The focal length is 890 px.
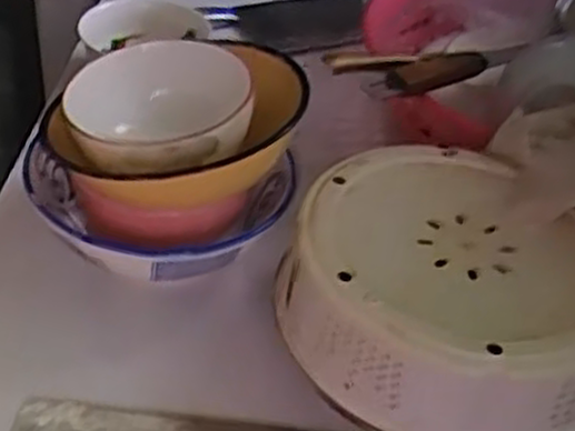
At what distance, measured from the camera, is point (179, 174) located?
528 mm

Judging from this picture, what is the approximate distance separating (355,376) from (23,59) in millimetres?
790

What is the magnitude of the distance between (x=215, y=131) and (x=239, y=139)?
1.6 cm

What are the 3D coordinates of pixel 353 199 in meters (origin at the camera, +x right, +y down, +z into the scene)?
(0.042, -0.010, 0.567)

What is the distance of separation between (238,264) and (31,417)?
182 millimetres

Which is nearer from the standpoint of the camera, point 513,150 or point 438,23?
point 513,150

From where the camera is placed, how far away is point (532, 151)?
23.92 inches

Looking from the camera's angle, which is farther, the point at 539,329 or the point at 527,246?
the point at 527,246

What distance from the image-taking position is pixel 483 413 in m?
0.486

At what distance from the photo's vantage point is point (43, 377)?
57.4 cm

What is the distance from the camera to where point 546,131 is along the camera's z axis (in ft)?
2.017

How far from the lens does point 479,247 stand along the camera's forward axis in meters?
0.557

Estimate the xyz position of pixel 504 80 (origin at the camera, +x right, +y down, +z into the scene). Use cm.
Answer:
(17.7, -11.0, 71.8)

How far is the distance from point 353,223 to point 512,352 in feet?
0.416

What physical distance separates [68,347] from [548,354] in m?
0.310

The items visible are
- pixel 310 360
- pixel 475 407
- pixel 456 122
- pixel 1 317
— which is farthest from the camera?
pixel 456 122

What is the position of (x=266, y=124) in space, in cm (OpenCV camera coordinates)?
(-1.4, -5.8, 56.7)

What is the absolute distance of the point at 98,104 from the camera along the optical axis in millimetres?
618

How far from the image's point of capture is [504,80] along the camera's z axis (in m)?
0.718

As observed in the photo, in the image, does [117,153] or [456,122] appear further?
[456,122]

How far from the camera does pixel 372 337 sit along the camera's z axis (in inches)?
19.03

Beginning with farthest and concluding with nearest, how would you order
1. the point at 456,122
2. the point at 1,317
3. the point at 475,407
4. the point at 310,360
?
1. the point at 456,122
2. the point at 1,317
3. the point at 310,360
4. the point at 475,407

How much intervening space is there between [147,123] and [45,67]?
1.880ft
